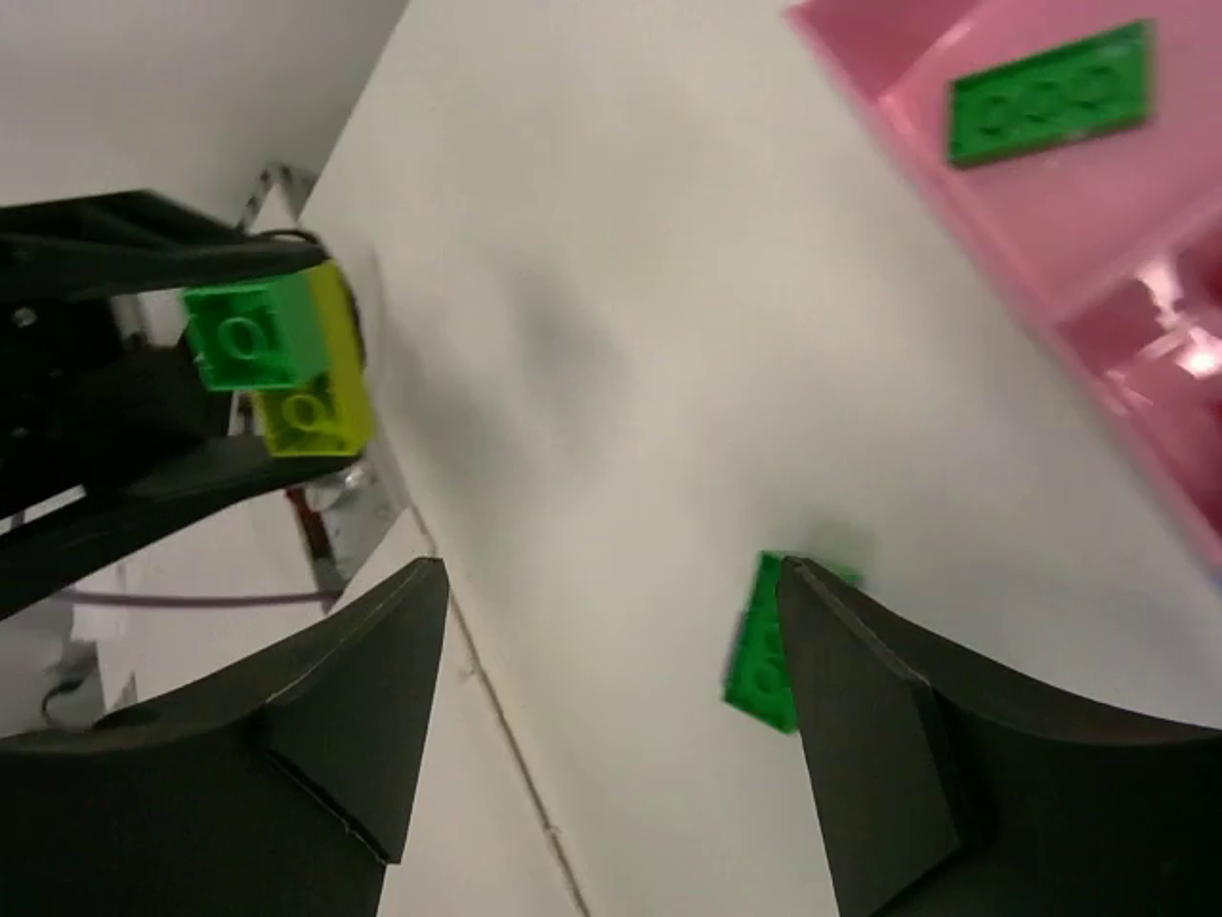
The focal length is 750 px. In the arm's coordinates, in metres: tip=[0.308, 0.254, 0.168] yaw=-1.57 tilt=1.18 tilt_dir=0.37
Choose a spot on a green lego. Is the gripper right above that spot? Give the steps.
Green lego: at (1079, 90)
Where the gripper would land: (924, 589)
Error right in the image ≈ 0.073 m
Error up in the image ≈ 0.166 m
Image right, in the arm's axes = (cos(yaw), sin(yaw)) = (cos(-1.57), sin(-1.57)) = (0.001, -1.000)
Image up, in the arm's axes = (-sin(yaw), cos(yaw)) = (1.000, 0.001)
Move = error right × image right + error up × image up = 0.073 × (0.001, -1.000) + 0.166 × (1.000, 0.001) = (0.166, -0.073) m
Goal = tip + move = (0.308, 0.254) + (0.166, -0.073) = (0.474, 0.181) m
Length of the move = √(0.166² + (-0.073)²) = 0.181 m
Lined up (within 0.02 m)? 0.181 ≥ 0.02, so no
